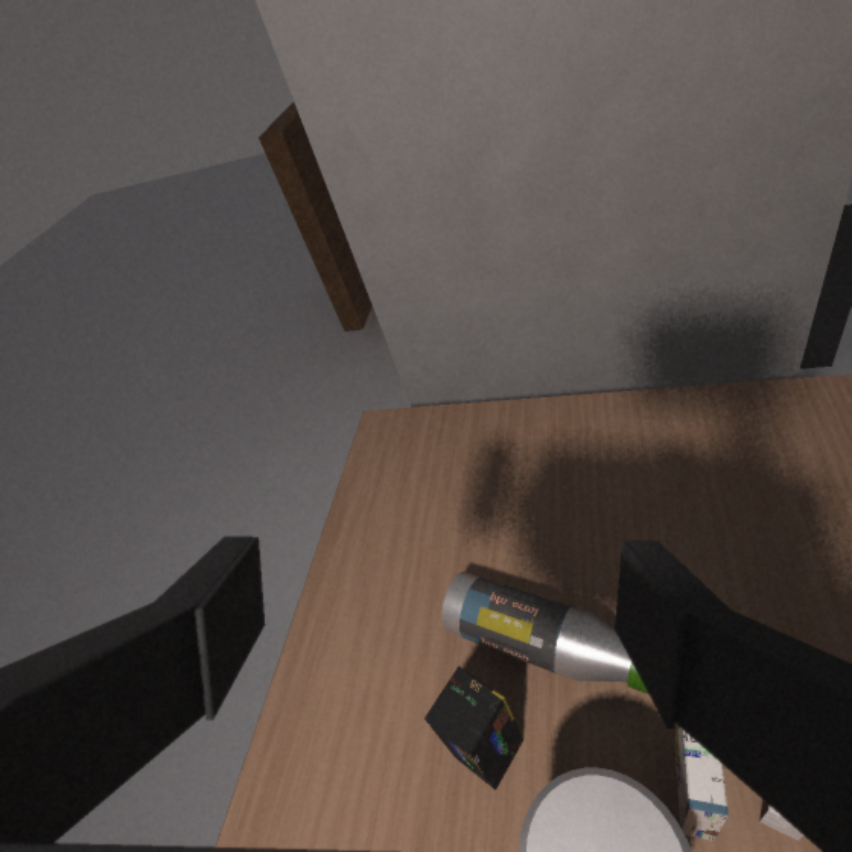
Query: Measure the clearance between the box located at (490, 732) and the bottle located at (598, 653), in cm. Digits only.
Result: 4
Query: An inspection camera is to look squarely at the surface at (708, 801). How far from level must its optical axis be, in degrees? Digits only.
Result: 89
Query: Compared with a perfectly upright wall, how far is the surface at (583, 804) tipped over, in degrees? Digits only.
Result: 90
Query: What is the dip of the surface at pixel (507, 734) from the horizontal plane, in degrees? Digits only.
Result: 90
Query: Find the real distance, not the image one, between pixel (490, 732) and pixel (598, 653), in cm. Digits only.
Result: 9
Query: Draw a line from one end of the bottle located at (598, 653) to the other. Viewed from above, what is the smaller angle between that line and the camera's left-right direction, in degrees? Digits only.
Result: 27
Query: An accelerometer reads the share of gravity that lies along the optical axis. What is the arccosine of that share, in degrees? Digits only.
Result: 47
